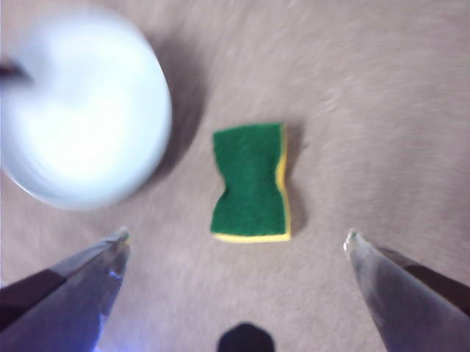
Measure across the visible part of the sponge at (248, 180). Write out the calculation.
Actual span ~ 10.3 cm
Opposite edges: (246, 125), (251, 242)
Span in the image = sqrt((251 - 246)**2 + (242 - 125)**2) = 117 px
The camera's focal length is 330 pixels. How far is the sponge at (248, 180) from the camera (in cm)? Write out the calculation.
Distance = focal length * actual span / span in the image = 330 * 10.3 / 117 = 29.1 cm
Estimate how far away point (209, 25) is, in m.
0.39
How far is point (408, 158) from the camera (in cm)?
27.5
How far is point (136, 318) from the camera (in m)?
0.32
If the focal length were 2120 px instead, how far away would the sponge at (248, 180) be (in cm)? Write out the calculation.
Distance = focal length * actual span / span in the image = 2120 * 10.3 / 117 = 186.6 cm
